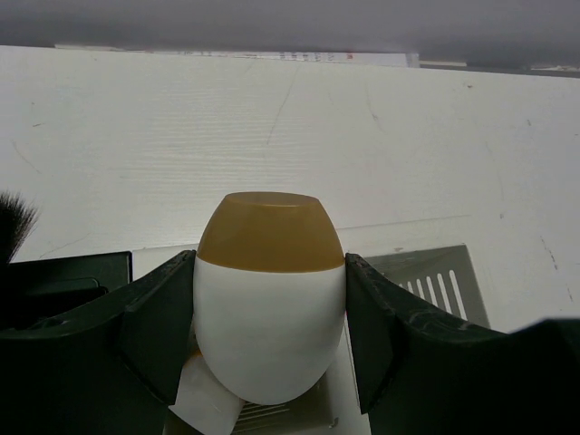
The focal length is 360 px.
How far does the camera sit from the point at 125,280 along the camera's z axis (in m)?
0.162

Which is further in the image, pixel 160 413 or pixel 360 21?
pixel 360 21

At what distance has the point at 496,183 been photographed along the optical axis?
375 millimetres

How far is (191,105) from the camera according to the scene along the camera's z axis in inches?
13.32

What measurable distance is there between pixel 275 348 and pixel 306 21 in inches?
13.34

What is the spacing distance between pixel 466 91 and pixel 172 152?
33.2 cm

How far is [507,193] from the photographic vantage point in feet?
1.225

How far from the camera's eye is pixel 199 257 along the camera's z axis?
131mm

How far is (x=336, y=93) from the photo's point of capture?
371mm

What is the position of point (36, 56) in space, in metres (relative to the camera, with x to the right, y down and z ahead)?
(-0.228, -0.152, 0.325)

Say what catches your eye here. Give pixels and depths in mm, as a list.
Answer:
- white cap [204,406]: 137 mm
- white egg-shaped sponge [270,308]: 120 mm
- white compartment box [439,276]: 221 mm
- black box [54,283]: 157 mm

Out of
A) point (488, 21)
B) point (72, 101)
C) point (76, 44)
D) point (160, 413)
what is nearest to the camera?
point (160, 413)

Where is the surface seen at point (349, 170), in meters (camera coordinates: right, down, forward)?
(0.065, -0.049, 0.348)

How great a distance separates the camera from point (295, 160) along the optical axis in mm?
340

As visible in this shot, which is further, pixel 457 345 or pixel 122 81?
pixel 122 81

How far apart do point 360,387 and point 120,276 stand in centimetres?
11.4

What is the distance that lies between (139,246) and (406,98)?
312 millimetres

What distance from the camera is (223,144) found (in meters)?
0.333
